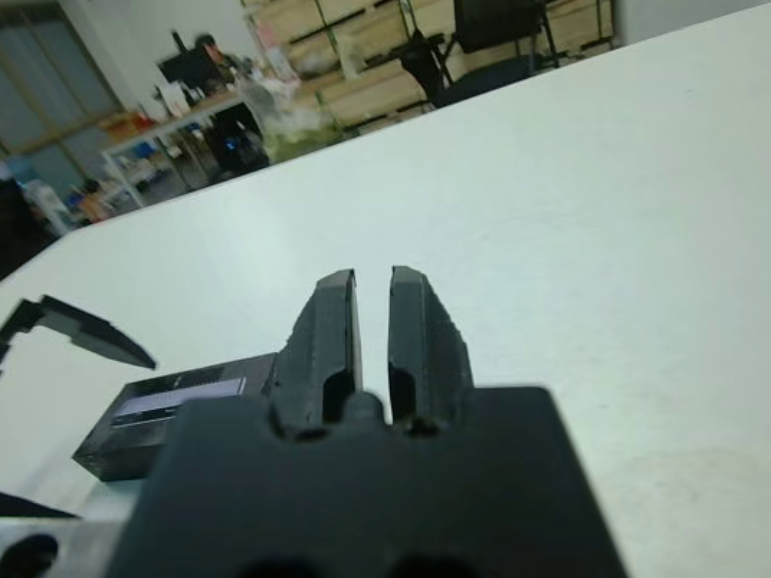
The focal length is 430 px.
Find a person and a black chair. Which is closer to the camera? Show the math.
Person: at (210, 59), depth ≈ 343.5 cm
Black chair: at (498, 7), depth ≈ 204.1 cm
Comparison: 204.1 < 343.5
Closer to the camera: black chair
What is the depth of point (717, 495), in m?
0.135
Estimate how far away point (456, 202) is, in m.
0.369
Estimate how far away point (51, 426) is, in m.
0.308
